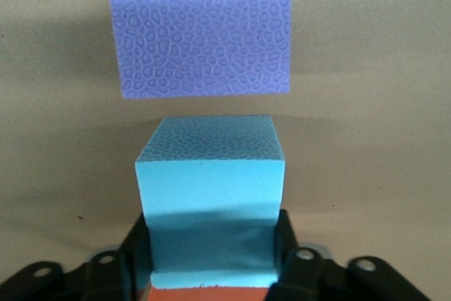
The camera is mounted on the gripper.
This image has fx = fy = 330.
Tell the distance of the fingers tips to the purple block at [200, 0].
111 mm
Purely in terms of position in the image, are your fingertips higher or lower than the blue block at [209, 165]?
Lower
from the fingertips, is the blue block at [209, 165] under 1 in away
Nope
